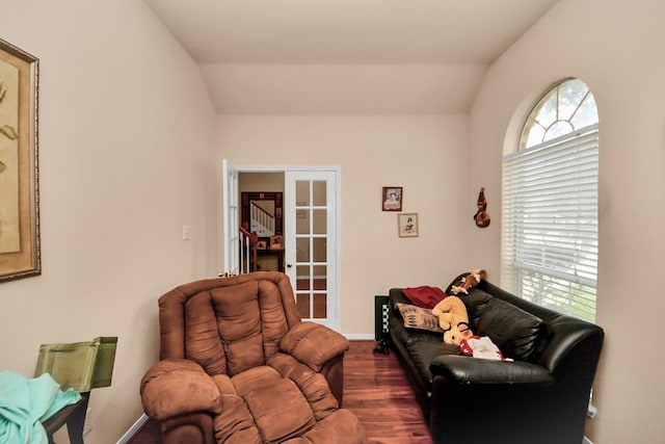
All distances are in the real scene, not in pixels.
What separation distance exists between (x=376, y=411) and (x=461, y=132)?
2.96m

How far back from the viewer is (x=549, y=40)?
201 cm

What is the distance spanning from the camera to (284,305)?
2105 millimetres

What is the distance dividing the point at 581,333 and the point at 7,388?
2.54 m

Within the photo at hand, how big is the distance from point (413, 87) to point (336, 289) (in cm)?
237

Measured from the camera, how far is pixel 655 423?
1359 mm

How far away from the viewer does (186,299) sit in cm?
182

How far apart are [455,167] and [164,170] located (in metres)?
2.96

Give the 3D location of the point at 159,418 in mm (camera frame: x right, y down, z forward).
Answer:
(-747, 847, 1211)

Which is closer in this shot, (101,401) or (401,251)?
(101,401)

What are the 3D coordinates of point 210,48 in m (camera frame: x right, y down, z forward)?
(-1.06, -1.50, 2.43)

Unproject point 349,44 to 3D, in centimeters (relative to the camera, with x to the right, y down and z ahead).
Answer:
(14, -150, 237)

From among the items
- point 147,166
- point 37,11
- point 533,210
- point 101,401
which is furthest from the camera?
point 533,210

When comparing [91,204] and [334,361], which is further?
[334,361]

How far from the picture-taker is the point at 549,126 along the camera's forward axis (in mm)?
2203

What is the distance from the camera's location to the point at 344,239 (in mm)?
3287

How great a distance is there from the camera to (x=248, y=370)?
71.0 inches

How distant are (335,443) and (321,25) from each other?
8.67ft

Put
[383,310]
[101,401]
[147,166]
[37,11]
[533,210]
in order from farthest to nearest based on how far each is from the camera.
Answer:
1. [383,310]
2. [533,210]
3. [147,166]
4. [101,401]
5. [37,11]

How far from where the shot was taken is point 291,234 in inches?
132

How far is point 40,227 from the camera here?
1226mm

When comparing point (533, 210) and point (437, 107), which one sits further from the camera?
point (437, 107)

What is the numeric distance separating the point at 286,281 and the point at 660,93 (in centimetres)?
236
